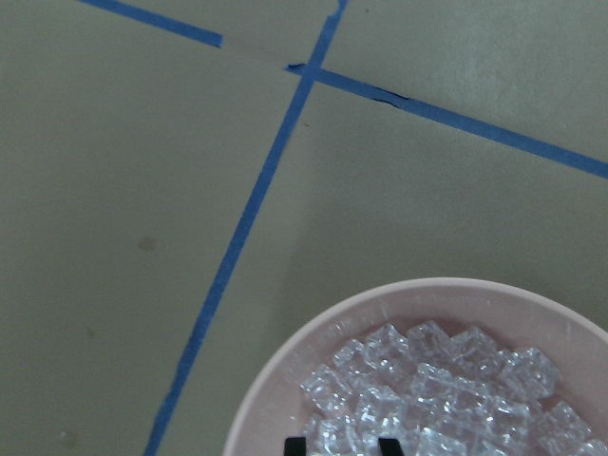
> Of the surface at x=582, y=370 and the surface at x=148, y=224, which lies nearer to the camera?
the surface at x=582, y=370
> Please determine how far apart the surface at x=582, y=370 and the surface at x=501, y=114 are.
6.7 in
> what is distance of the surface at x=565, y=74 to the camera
11.7 in
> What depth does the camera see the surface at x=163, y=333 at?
11.9 in
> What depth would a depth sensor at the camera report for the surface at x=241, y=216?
12.1 in
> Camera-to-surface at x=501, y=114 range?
11.7 in
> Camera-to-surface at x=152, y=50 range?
13.1 in
